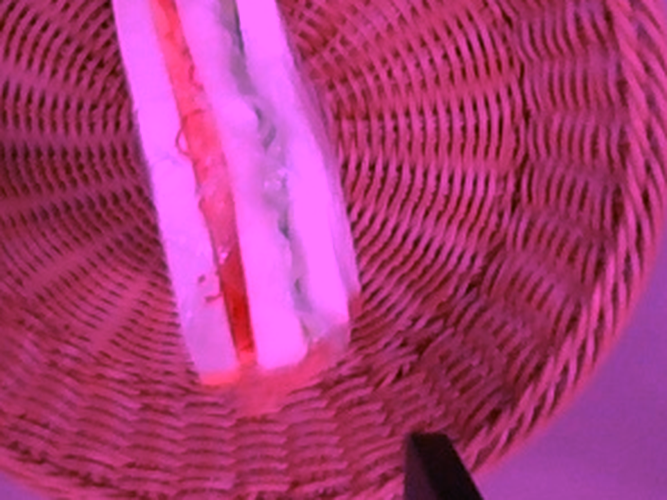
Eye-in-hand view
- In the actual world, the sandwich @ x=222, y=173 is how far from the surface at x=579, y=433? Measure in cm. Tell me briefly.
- Estimated: 22.5 centimetres.
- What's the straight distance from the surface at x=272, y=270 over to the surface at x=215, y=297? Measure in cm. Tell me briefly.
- 1.6 centimetres
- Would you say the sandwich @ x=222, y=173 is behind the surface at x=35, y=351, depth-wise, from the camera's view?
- no
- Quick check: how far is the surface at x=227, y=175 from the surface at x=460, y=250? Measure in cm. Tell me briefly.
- Estimated: 13.0 centimetres.
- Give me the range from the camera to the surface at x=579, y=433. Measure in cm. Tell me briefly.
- The camera is 38.8 centimetres from the surface at x=579, y=433.
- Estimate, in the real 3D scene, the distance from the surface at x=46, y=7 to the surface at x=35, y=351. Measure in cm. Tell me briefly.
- Just about 13.5 centimetres.
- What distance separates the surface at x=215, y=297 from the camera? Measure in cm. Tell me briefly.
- Close to 22.3 centimetres.
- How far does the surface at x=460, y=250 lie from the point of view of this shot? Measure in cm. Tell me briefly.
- The depth is 33.8 centimetres.
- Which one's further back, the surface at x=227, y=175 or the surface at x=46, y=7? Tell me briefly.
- The farther one is the surface at x=46, y=7.
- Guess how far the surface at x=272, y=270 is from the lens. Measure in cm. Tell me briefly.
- Close to 22.5 centimetres.
